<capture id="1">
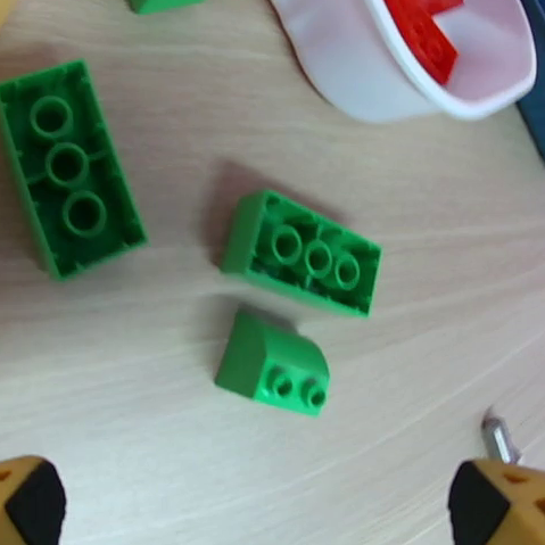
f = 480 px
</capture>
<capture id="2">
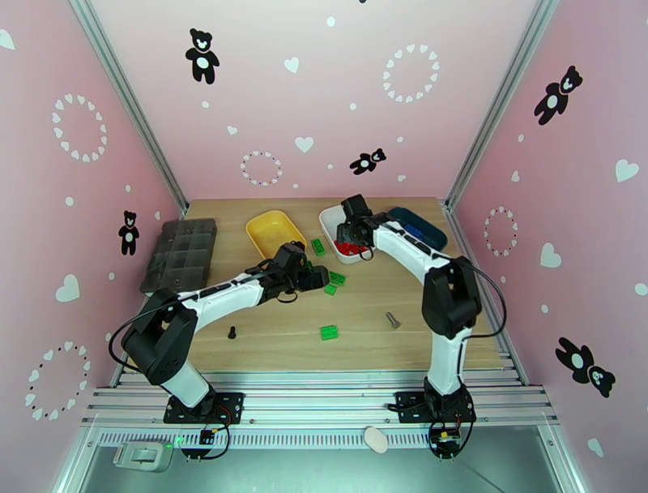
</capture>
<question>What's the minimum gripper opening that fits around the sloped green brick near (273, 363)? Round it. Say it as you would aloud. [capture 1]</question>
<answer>four centimetres</answer>
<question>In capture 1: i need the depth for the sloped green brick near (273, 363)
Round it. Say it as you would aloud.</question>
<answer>sixteen centimetres</answer>
